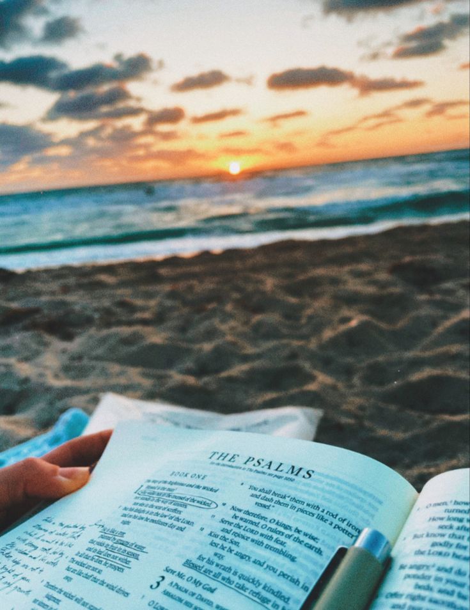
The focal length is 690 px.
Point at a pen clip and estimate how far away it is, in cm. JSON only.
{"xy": [324, 578], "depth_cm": 26.0}
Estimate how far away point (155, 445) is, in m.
0.363
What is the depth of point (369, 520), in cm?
28.2
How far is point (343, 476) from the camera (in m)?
0.300
